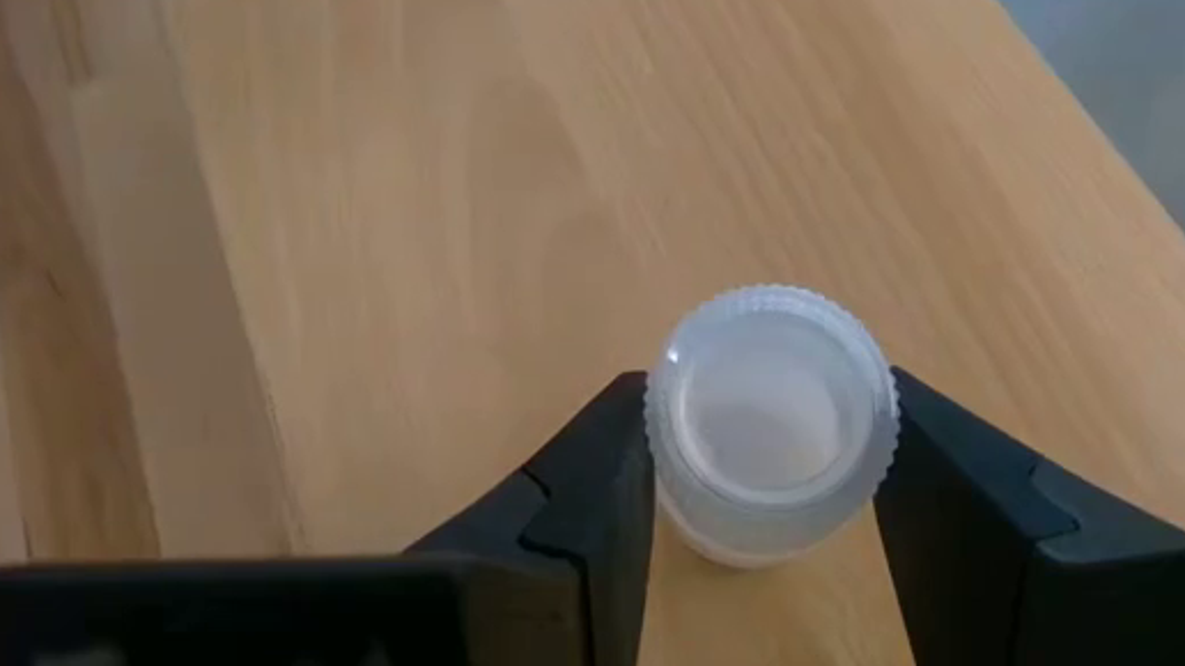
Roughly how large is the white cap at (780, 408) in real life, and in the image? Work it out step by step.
Physical size ≈ 3.2 cm
Edge pixels: (659, 490), (876, 345)
Size in pixels = √((876 − 659)² + (490 − 345)²) = 261 px
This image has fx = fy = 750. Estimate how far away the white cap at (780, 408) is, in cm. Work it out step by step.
Distance = focal length × physical size ÷ size in pixels = 750 × 3.2 ÷ 261 = 9.2 cm
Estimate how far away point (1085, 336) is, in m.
0.158
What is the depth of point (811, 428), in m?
0.090
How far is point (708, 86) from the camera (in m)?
0.179
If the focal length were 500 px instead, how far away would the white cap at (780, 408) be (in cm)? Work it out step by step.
Distance = focal length × physical size ÷ size in pixels = 500 × 3.2 ÷ 261 = 6.1 cm
